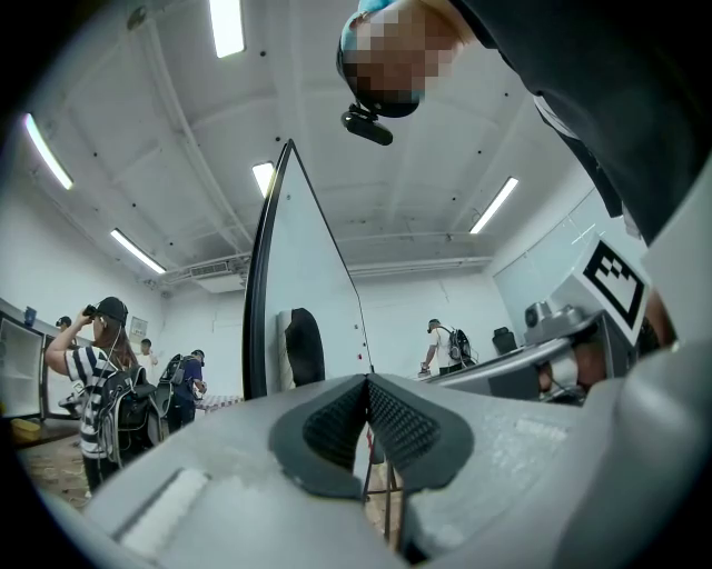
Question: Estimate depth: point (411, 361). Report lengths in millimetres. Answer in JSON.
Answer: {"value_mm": 2759}

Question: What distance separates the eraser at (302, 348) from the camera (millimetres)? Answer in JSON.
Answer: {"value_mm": 166}

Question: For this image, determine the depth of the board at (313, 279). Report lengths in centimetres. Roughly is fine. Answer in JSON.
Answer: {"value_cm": 36}

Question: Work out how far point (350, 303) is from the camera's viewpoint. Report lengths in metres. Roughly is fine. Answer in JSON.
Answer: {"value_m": 0.91}

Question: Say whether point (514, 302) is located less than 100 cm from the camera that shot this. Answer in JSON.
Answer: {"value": false}

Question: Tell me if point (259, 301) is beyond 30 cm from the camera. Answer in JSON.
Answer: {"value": false}

